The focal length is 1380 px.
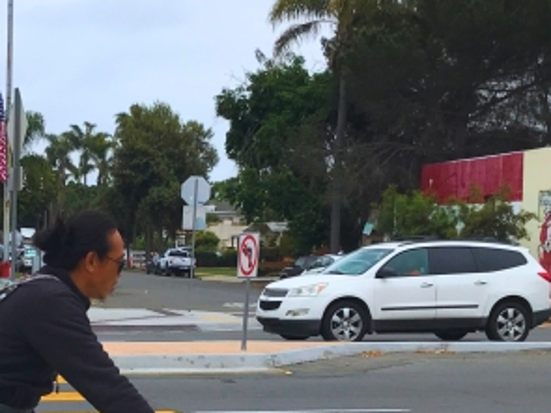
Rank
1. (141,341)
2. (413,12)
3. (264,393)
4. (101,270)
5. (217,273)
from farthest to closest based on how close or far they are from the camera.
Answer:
1. (217,273)
2. (413,12)
3. (141,341)
4. (264,393)
5. (101,270)

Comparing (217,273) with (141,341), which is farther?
(217,273)

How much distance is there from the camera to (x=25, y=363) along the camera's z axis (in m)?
4.37

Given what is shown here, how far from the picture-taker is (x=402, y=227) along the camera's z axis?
40.1 metres

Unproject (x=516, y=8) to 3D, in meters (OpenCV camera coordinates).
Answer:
(8.82, -7.25, 52.37)

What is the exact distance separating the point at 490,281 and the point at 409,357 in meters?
3.22

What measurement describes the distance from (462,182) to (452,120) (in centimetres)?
749

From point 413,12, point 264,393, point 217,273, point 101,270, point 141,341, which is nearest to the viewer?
point 101,270

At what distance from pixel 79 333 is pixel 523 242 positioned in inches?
1482

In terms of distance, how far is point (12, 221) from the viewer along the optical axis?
51.0 ft

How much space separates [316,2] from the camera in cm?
5524

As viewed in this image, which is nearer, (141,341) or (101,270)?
(101,270)

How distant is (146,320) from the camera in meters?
28.8

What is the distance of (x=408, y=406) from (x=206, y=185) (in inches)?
419

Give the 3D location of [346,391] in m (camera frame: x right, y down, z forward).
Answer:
(0.82, 2.15, 16.05)

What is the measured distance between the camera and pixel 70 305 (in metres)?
4.37

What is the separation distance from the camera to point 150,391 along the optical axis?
1570 centimetres

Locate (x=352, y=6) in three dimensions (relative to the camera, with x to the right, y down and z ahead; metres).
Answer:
(2.91, -7.68, 54.30)

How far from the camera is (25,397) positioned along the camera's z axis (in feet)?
14.5

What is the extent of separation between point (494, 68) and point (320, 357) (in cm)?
3547

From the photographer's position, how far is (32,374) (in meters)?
4.40

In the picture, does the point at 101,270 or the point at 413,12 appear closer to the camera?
the point at 101,270

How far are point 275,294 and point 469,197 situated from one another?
2027 cm
